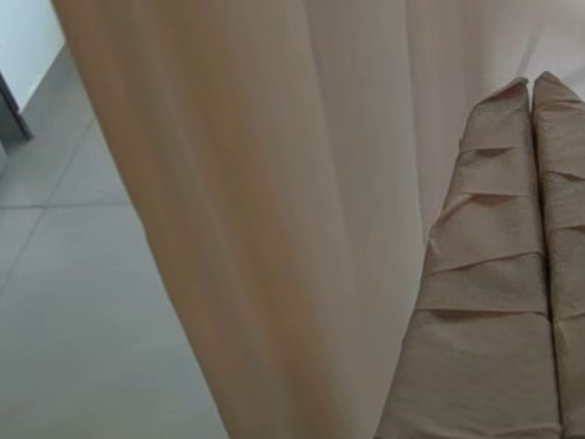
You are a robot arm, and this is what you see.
Input: What depth does the camera see the surface at (x=32, y=228) at, in m? A rough figure will do. Just the number.
Output: 1.7
Input: Tell me how far into the scene the surface at (x=177, y=132) sits, measured from the camera. Use m. A rough figure will do. Just the number.
Output: 0.4
Input: Tell me the distance from the viewpoint to the surface at (x=45, y=383). Use m. A rough figure will do. Just the number.
Output: 1.5
Input: How far would I have to move to get from the surface at (x=260, y=319) to the surface at (x=32, y=228) in a straight line, in m? A rough figure will do. Just the number.
Output: 1.3
Input: How far is the surface at (x=45, y=383) located from the surface at (x=177, y=132), in m? A rough figure will do. Just the number.
Output: 1.2
Input: Distance, the surface at (x=216, y=254) to the surface at (x=7, y=46), in m? A rough figure will do. Just the number.
Output: 1.6
Input: Does the gap between the lens and the surface at (x=260, y=319) exceed 0.3 metres? Write 1 for yes and 0 for no.
Output: 1
Input: What's the depth of the surface at (x=216, y=254) in this frame, in m? A rough figure will do. Just the number.
Output: 0.4
